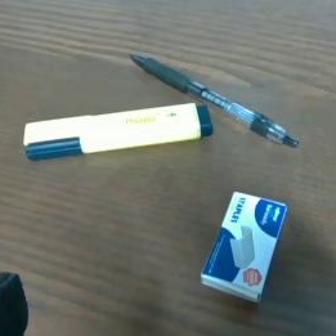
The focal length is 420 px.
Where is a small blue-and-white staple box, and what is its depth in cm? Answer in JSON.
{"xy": [246, 245], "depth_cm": 21.3}
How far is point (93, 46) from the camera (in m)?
0.335
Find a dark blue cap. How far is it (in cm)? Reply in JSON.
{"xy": [54, 149], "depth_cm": 25.6}
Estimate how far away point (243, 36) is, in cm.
34.7
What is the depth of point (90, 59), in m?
0.325
